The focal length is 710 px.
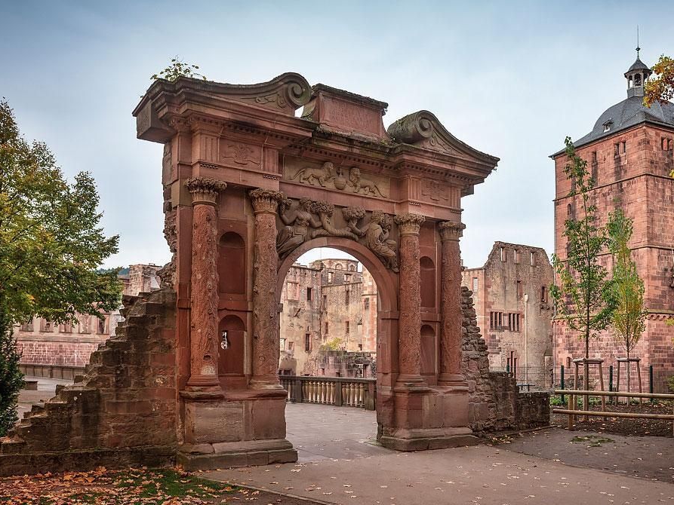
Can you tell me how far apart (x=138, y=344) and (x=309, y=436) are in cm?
471

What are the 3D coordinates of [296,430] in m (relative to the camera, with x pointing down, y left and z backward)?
(3.68, 0.82, -14.70)

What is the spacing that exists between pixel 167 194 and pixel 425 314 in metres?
5.39

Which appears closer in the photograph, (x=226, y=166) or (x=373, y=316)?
(x=226, y=166)

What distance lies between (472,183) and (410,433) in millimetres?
5257

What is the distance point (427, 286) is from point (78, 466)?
713 cm

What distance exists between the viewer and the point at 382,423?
1317 centimetres

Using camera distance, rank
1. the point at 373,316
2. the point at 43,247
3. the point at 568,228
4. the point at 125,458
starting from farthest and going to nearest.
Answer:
1. the point at 373,316
2. the point at 568,228
3. the point at 43,247
4. the point at 125,458

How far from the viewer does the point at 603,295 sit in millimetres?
23543

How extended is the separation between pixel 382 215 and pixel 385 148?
1.24 meters

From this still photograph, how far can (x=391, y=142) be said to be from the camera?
13.6 m

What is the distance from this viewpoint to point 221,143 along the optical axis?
11.3 m

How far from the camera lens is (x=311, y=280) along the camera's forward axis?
55983 mm

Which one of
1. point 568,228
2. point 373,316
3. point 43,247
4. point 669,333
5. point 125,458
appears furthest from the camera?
point 373,316

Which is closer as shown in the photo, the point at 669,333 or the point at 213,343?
the point at 213,343

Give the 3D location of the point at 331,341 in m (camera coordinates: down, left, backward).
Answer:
(6.88, 0.41, -54.94)

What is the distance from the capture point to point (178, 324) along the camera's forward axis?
423 inches

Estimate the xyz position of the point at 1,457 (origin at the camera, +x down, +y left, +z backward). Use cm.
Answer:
(265, 433, -916)

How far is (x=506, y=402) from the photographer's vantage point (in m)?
15.0

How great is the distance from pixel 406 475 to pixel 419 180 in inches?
228

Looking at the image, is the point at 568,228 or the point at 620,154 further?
the point at 620,154

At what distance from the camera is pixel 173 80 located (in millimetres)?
11357

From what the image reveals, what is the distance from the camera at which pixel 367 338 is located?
176 feet
